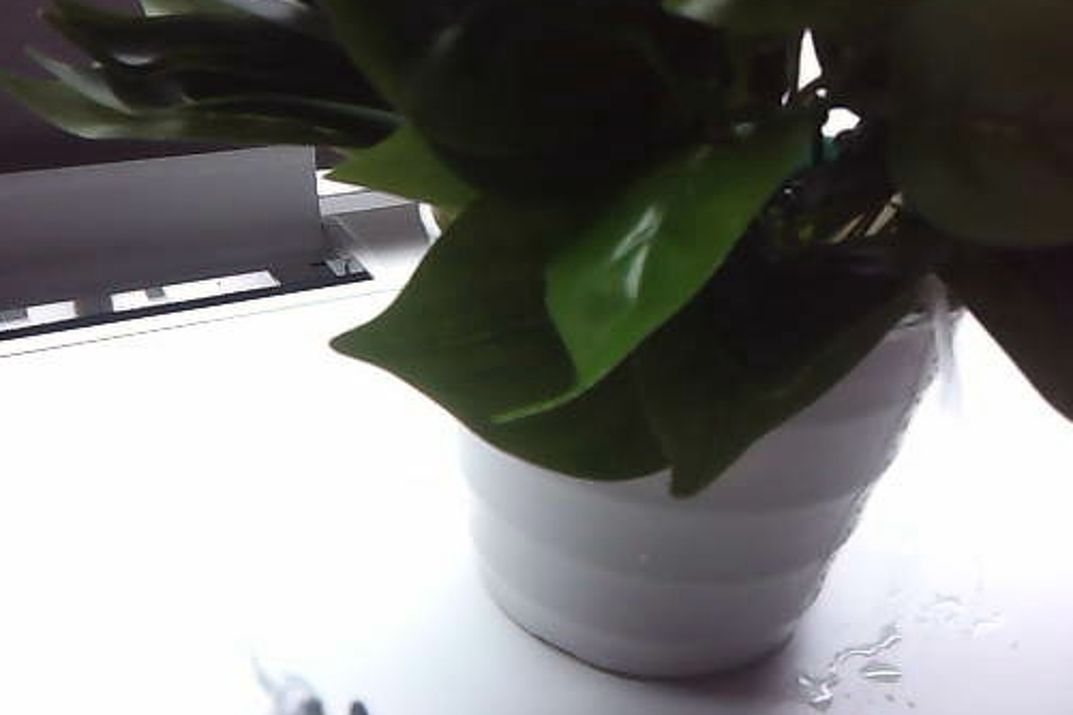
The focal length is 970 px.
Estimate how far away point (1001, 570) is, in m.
0.358
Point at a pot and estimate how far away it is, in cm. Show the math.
Pixel: (645, 583)
Endpoints: (485, 578), (877, 478)
Span in the image = √((877 - 485)² + (578 - 478)²) = 405 px
Physical span ≈ 12.4 cm
Depth = focal length × physical span / span in the image = 970 × 12.4 / 405 = 29.7 cm
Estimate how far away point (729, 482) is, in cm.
24.8
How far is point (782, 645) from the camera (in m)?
0.322
